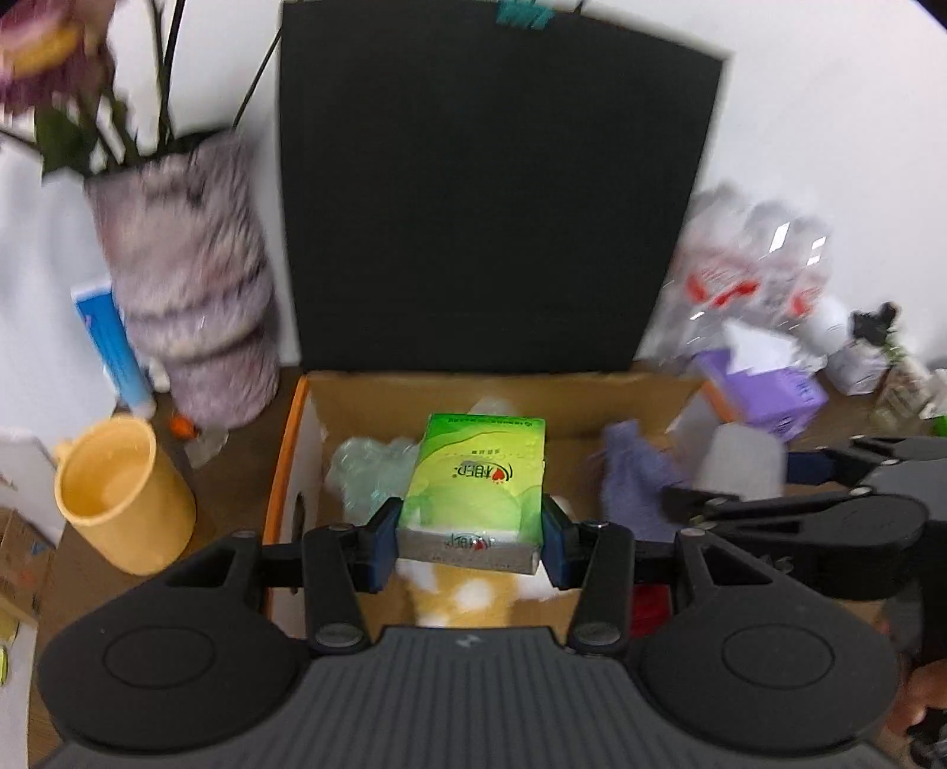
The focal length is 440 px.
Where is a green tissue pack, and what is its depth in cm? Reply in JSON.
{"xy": [474, 492], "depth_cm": 14.4}
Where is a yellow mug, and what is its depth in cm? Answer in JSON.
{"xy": [139, 492], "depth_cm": 21.7}
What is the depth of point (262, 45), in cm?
22.8
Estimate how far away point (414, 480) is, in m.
0.15
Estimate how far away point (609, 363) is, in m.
0.33
